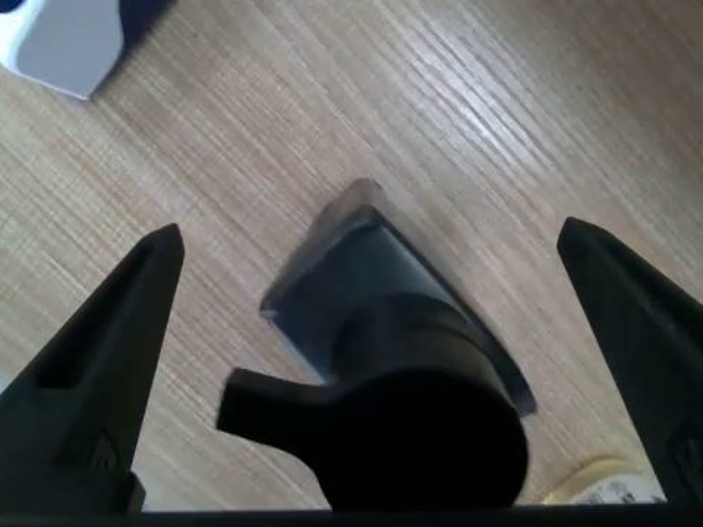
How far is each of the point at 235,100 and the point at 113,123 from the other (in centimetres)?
5.4

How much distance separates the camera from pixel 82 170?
203 mm

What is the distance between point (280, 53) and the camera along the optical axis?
19.8 centimetres

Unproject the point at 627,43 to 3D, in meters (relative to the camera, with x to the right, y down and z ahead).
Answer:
(0.116, -0.093, 0.202)

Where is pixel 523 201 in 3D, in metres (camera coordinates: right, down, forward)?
(0.076, -0.028, 0.213)

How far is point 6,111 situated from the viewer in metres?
0.20

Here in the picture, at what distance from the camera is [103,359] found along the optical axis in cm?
7.7

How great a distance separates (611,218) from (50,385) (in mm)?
221

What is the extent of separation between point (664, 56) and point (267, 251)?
0.19 metres

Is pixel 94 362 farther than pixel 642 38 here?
No

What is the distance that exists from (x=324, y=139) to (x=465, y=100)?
6.3 centimetres

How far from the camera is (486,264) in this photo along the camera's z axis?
21.6cm

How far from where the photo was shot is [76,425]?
66 millimetres

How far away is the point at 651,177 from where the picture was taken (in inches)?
8.44

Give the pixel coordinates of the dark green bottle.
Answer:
[397,344]

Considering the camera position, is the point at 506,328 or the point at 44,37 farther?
the point at 506,328

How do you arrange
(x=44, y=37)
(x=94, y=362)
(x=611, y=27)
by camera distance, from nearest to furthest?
(x=94, y=362) → (x=44, y=37) → (x=611, y=27)

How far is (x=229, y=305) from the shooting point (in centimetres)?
21.3
